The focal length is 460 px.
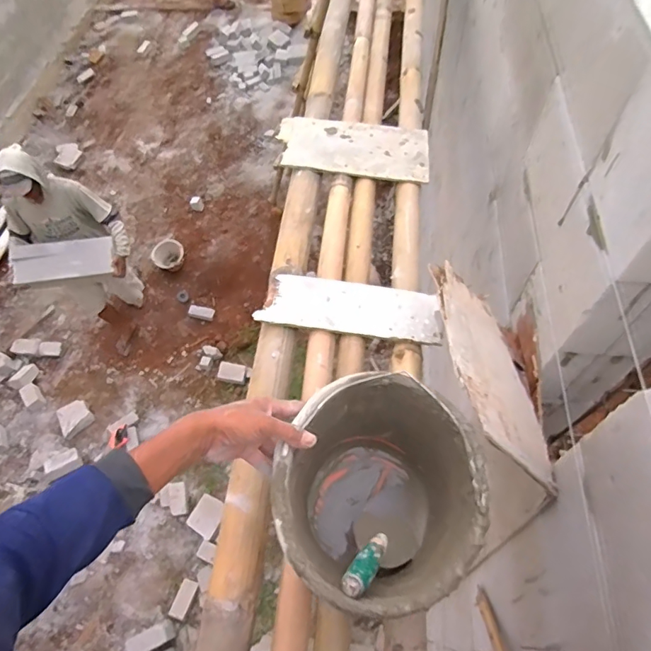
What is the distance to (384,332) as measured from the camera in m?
0.91

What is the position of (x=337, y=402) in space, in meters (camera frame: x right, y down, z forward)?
(0.017, 0.107, 0.646)

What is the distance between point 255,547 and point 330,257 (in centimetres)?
58.8

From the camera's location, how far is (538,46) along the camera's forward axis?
3.318ft

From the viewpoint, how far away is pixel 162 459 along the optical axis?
1.658ft

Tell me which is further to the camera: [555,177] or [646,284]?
[555,177]

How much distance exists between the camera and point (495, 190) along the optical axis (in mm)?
1281

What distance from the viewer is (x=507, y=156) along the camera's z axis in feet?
3.92

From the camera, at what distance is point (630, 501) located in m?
0.55

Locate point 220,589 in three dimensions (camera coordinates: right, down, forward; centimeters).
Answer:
(-15.0, 37.6, 66.1)

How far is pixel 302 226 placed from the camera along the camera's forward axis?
105.7 centimetres

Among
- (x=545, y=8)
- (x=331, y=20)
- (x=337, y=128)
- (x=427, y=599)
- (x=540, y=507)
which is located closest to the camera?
(x=427, y=599)

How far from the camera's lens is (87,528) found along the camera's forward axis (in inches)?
17.00

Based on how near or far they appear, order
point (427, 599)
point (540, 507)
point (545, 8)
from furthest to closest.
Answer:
point (545, 8), point (540, 507), point (427, 599)

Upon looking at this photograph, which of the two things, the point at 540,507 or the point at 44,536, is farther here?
the point at 540,507

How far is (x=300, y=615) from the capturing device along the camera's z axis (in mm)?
655

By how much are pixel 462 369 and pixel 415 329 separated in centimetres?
25.1

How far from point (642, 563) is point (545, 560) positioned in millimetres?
314

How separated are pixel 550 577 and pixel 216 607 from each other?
542 mm

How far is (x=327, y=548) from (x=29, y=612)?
404 millimetres

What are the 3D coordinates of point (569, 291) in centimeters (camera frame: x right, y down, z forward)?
(39.9, -5.6, 76.0)

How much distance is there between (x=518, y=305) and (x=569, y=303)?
0.25 metres
